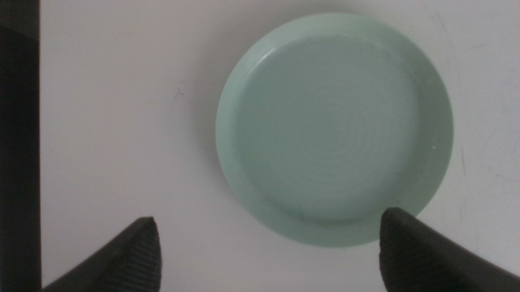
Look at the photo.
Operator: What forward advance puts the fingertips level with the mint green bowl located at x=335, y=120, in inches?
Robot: The mint green bowl located at x=335, y=120: 7.1 in.
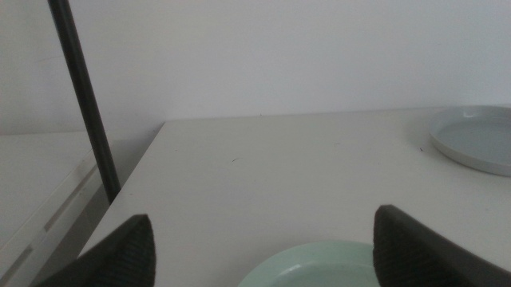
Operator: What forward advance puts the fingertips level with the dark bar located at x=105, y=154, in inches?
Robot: The dark bar located at x=105, y=154: 11.9 in.
